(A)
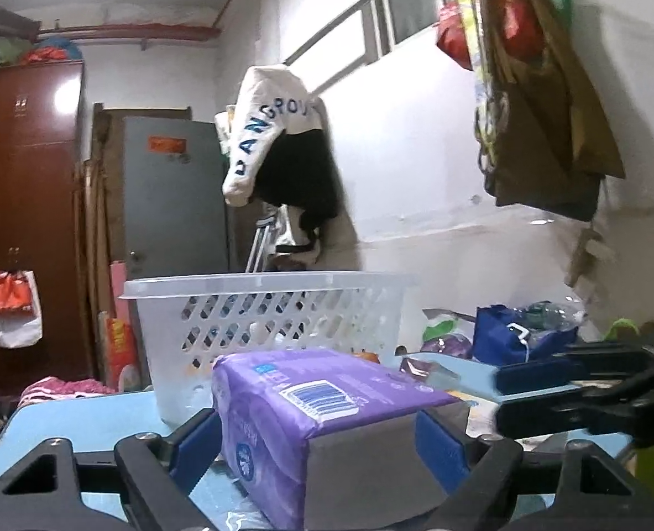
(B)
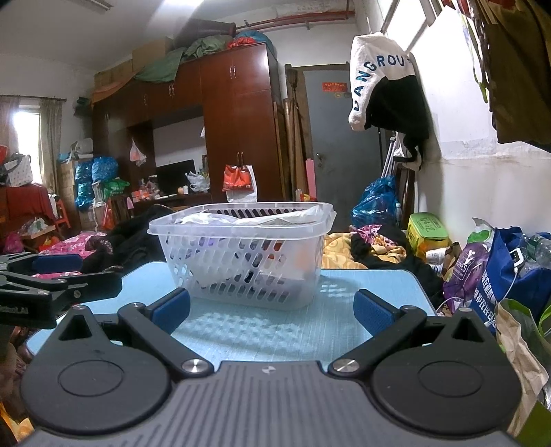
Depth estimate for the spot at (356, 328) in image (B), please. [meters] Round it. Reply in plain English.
About 0.3 m.
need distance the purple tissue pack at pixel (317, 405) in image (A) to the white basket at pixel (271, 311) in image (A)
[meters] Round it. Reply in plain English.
Around 0.2 m, point to point.
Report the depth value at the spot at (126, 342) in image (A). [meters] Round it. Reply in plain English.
Estimated at 2.4 m.
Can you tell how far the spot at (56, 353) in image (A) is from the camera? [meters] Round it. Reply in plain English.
Approximately 2.0 m.
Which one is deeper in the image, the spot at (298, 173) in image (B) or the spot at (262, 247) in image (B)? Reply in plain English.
That's the spot at (298, 173) in image (B).
